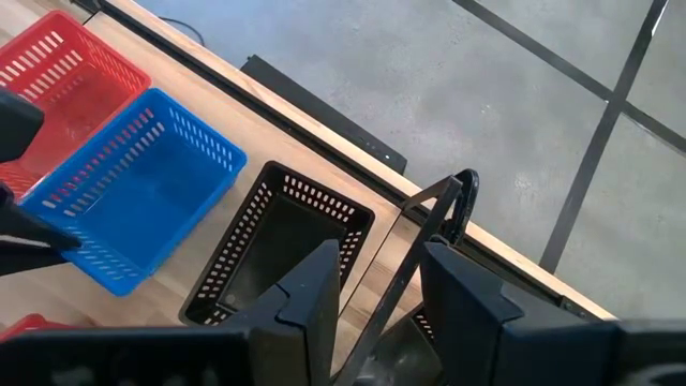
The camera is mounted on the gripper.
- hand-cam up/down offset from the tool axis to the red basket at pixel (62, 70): 5.1 cm up
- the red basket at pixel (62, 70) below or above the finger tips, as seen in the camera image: above
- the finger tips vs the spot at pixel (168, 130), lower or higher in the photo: lower
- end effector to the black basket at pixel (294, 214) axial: 24.4 cm
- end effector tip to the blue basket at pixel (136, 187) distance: 34.3 cm
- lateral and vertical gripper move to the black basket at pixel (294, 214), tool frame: 6.9 cm left and 9.6 cm down
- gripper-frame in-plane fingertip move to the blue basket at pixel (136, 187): 23.3 cm left and 6.4 cm down
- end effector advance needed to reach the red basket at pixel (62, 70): 28.1 cm
